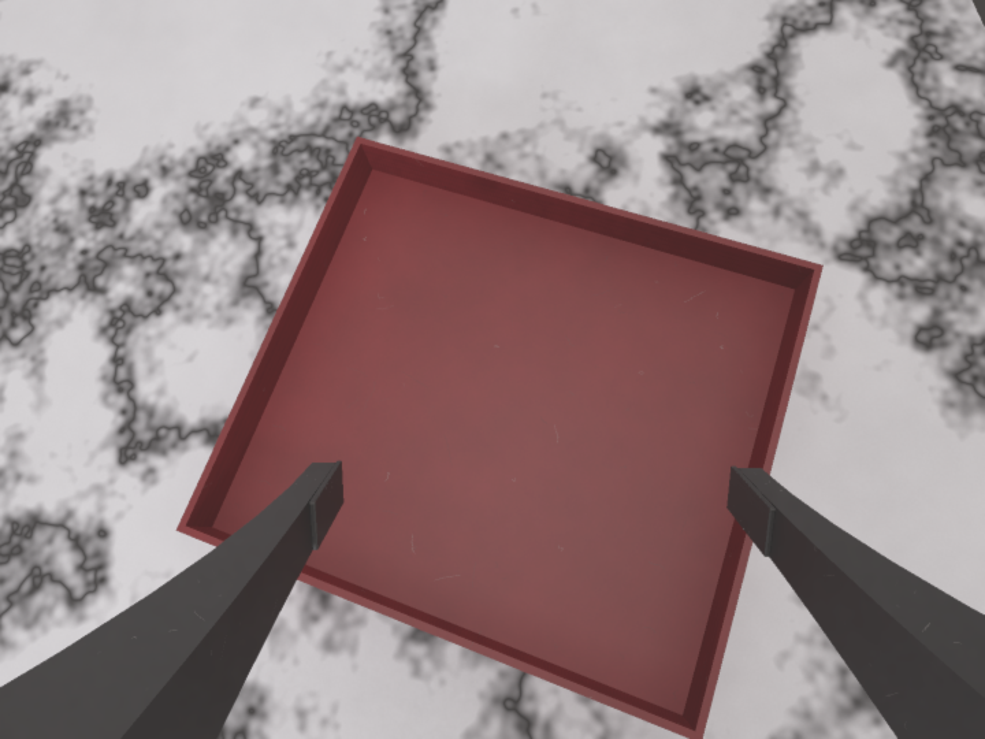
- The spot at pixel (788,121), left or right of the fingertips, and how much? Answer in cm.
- Right by 11.5 cm
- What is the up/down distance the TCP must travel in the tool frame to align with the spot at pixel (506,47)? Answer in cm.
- Up by 14.7 cm
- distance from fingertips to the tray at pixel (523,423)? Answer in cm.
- 7.6 cm
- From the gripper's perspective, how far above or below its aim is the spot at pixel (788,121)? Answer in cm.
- Up by 11.0 cm
